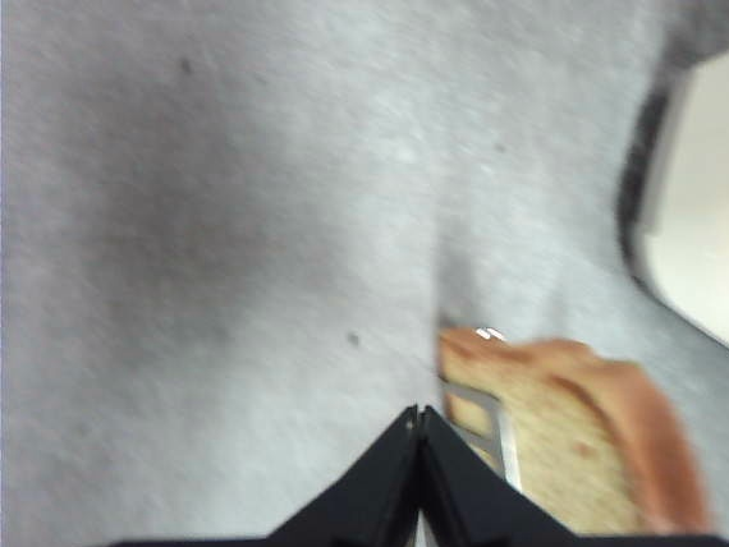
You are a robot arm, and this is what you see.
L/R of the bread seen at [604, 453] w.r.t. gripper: right
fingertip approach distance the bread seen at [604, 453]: 1 in
